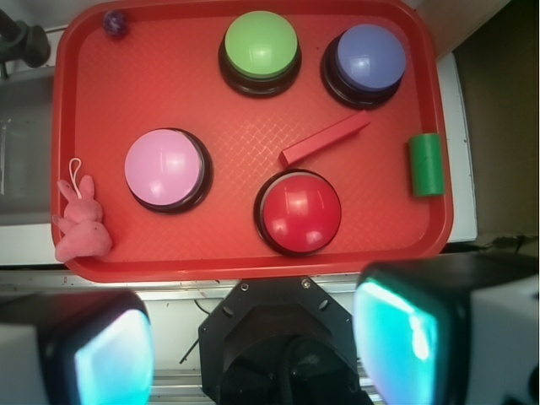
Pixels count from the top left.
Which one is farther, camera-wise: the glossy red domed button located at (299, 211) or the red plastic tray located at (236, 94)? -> The red plastic tray is further.
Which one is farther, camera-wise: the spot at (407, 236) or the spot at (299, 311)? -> The spot at (407, 236) is further.
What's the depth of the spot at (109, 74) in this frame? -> Somewhere near 295 millimeters.
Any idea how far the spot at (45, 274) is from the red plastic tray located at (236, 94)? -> Looks like 283 millimeters.
